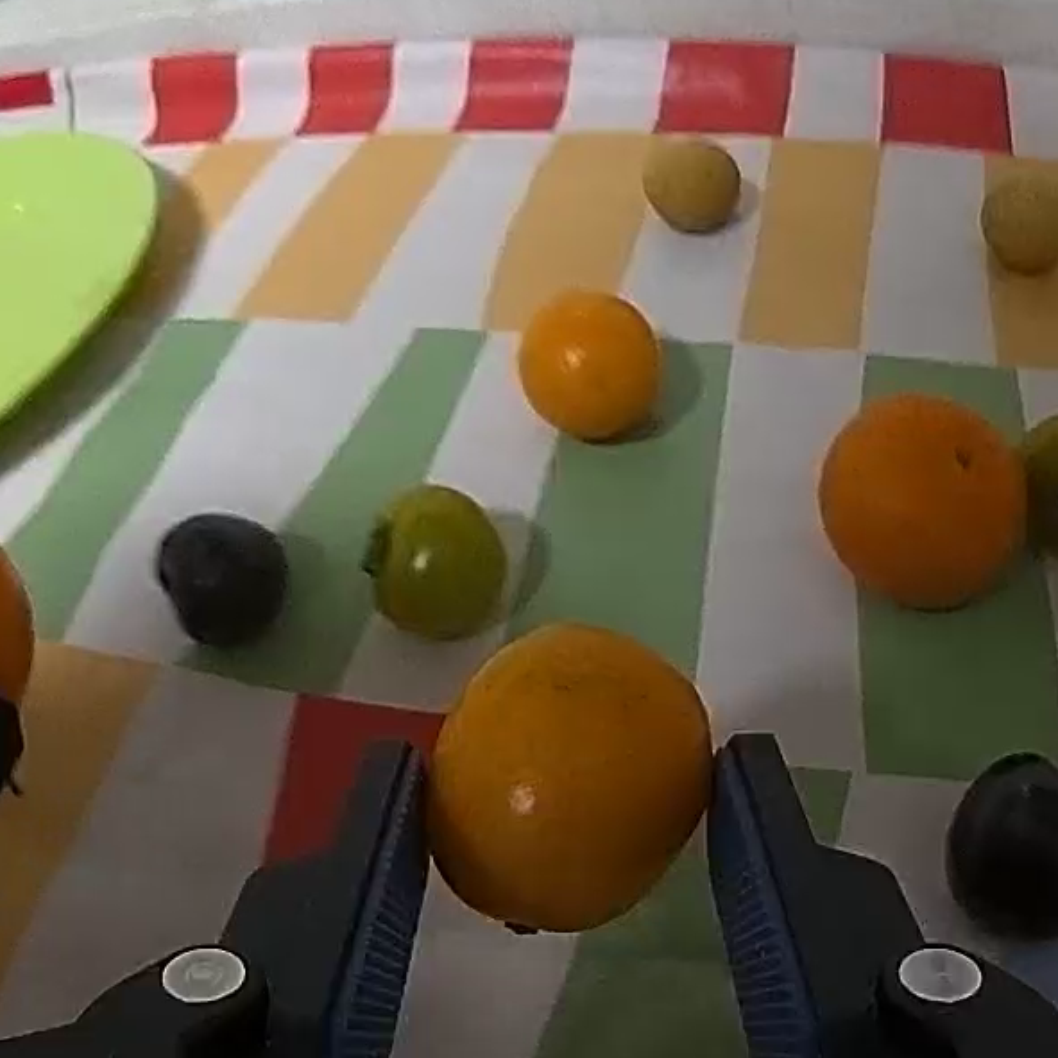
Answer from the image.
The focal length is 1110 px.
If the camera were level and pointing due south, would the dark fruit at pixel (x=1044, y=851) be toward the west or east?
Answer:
west
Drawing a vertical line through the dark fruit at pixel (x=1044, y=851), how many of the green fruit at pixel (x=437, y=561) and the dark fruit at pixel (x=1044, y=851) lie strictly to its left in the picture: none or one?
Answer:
one
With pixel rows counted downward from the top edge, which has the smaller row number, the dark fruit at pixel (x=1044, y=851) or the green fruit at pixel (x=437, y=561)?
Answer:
the green fruit
